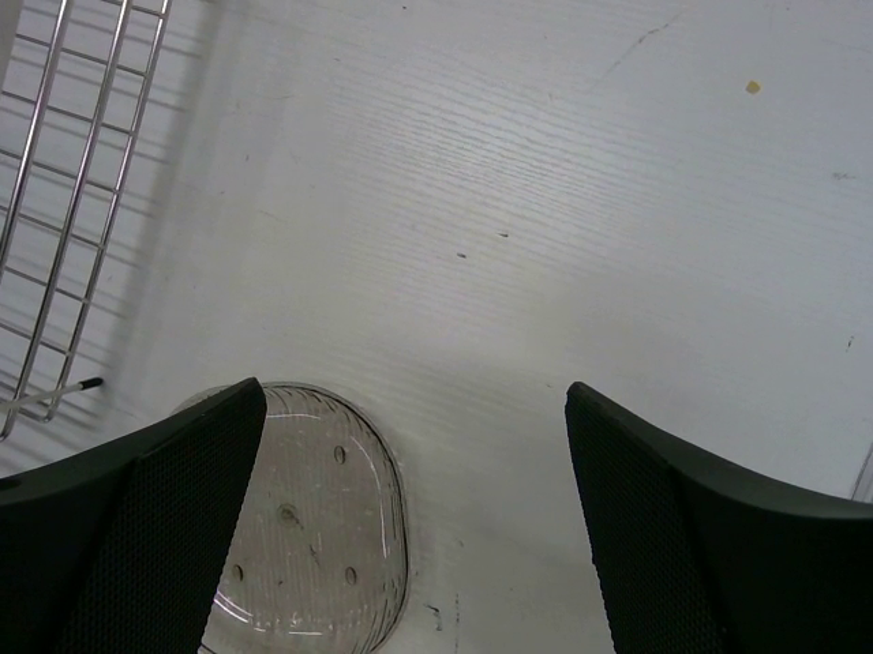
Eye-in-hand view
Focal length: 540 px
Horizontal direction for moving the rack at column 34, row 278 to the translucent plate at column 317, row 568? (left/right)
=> right
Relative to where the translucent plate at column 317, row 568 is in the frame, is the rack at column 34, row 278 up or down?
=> up
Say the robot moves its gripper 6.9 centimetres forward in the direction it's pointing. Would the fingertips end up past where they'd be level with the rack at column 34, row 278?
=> no
